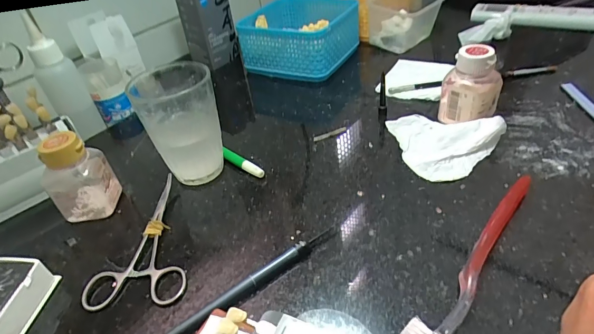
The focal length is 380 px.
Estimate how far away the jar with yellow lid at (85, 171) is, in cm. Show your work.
Endpoints: (54, 132), (101, 219)
Actual size ≈ 8.1 cm
Size in the image = √((101 − 54)² + (219 − 132)²) = 99 px
Distance from the camera = focal length × actual size ÷ size in the image = 380 × 8.1 ÷ 99 = 31.1 cm
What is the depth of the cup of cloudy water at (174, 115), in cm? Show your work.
Endpoints: (159, 66), (213, 180)
Actual size ≈ 11.0 cm
Size in the image = √((213 − 159)² + (180 − 66)²) = 126 px
Distance from the camera = focal length × actual size ÷ size in the image = 380 × 11.0 ÷ 126 = 33.2 cm
